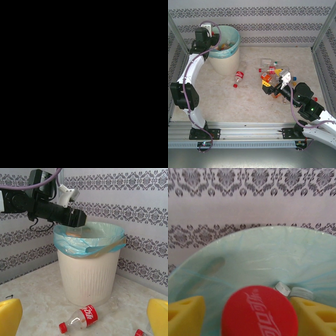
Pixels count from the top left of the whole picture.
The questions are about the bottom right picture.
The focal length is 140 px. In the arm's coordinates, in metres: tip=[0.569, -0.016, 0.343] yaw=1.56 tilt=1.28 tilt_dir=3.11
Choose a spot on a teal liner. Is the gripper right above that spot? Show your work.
Teal liner: at (276, 255)
Going straight down, the gripper lands at: (246, 303)
Gap right in the picture ≈ 0.053 m
Gap up in the picture ≈ 0.122 m
Picture right, in the arm's axes = (cos(yaw), sin(yaw)) = (cos(1.56), sin(1.56)) = (0.011, 1.000)
Picture up, in the arm's axes = (-sin(yaw), cos(yaw)) = (-1.000, 0.011)
Move = gap right × picture right + gap up × picture up = 0.053 × (0.011, 1.000) + 0.122 × (-1.000, 0.011) = (-0.121, 0.054) m
Target = tip + move = (0.569, -0.016) + (-0.121, 0.054) = (0.448, 0.038) m
Distance to move = √((-0.121)² + 0.054²) = 0.133 m
Lined up (within 0.02 m)? 0.133 ≥ 0.02, so no
